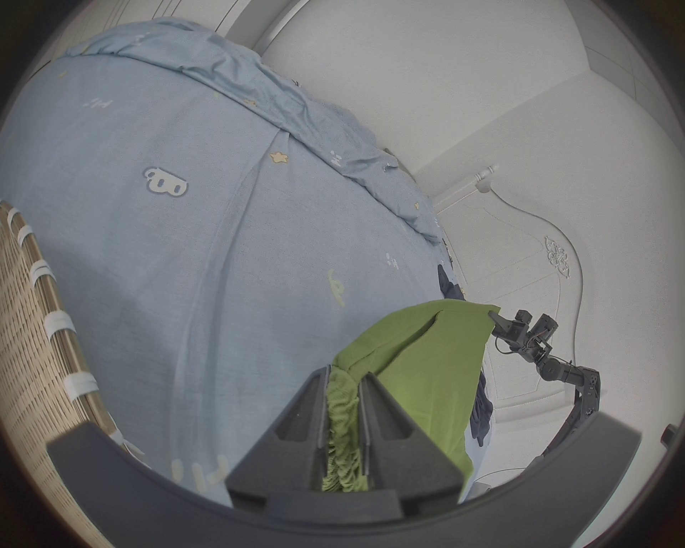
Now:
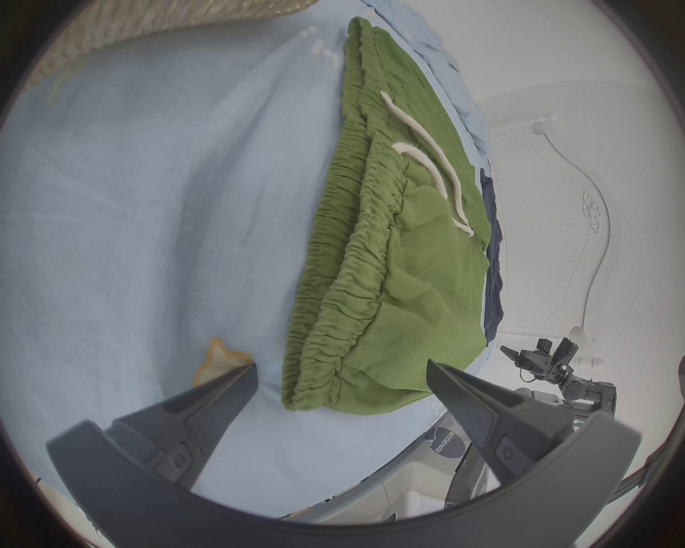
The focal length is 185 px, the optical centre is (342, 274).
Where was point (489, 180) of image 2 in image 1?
[451, 282]
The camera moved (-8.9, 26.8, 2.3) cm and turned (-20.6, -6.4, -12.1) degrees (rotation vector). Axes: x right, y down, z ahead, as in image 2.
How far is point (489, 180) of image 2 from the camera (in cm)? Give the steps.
In image 1: (451, 282)
Lens distortion: too large to triangulate
Depth ≈ 52.9 cm
